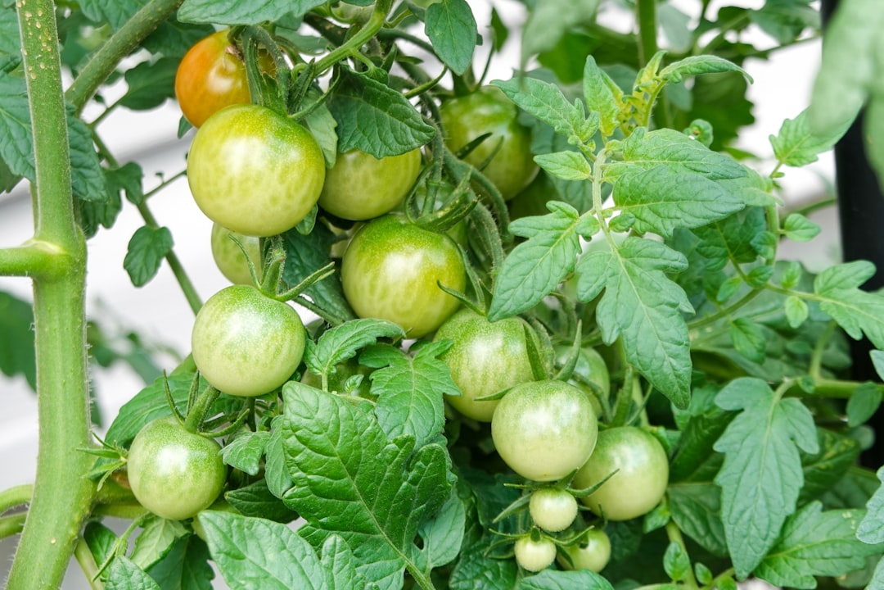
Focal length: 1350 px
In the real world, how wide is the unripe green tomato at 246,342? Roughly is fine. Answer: roughly 28 mm
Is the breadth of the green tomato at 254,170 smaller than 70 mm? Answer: yes
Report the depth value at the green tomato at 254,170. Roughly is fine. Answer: roughly 332 mm
